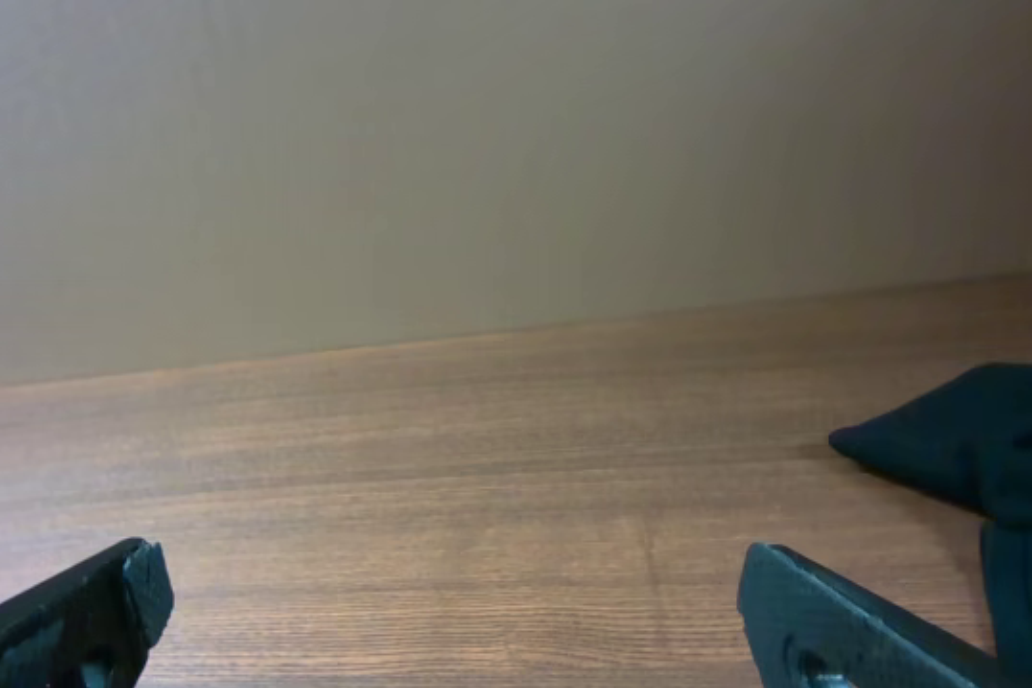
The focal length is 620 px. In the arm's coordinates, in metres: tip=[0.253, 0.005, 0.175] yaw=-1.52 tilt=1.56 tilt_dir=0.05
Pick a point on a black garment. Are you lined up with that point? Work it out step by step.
Black garment: at (973, 443)
Going straight down, the gripper lands: below the image
Gap right in the image ≈ 0.267 m
Gap up in the image ≈ 0.219 m
Image right, in the arm's axes = (cos(yaw), sin(yaw)) = (cos(-1.52), sin(-1.52)) = (0.051, -0.999)
Image up, in the arm's axes = (-sin(yaw), cos(yaw)) = (0.999, 0.051)
Move = gap right · image right + gap up · image up = 0.267 · (0.051, -0.999) + 0.219 · (0.999, 0.051) = (0.232, -0.256) m
Goal = tip + move = (0.253, 0.005) + (0.232, -0.256) = (0.485, -0.251) m
Length of the move = √(0.232² + (-0.256)²) = 0.345 m
Lined up (within 0.02 m)? 0.345 ≥ 0.02, so no
